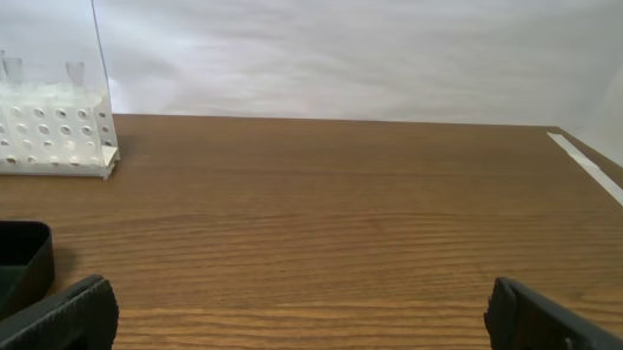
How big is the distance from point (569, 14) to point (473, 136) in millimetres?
231

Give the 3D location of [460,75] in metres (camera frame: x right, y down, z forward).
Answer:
(0.241, -0.161, 0.631)

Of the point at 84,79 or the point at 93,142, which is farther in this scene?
the point at 84,79

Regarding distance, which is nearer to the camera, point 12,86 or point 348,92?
point 12,86

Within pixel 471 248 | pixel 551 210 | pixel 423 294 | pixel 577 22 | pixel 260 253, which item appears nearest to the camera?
pixel 423 294

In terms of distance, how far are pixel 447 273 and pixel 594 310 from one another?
0.125 meters

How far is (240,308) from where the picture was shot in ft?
0.986

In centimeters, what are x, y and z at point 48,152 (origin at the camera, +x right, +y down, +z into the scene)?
(-29.6, -2.6, 42.2)

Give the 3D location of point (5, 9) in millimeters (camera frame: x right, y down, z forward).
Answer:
(-405, -218, 498)

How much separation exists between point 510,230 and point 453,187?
90mm

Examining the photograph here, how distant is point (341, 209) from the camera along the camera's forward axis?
429 mm

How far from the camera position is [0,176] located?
42.2 centimetres

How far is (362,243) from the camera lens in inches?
15.01

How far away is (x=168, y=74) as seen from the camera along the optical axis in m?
0.568

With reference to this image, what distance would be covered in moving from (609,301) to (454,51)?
40.7 centimetres

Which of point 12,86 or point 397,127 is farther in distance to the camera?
point 397,127

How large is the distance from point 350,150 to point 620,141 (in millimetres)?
484

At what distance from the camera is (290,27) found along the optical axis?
0.558 m

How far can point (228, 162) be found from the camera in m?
0.492

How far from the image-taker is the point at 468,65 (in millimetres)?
622

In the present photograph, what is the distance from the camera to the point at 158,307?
11.58 inches

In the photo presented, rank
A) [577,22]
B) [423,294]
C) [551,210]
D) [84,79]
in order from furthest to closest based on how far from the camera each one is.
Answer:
[577,22], [84,79], [551,210], [423,294]

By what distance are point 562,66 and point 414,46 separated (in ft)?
0.870
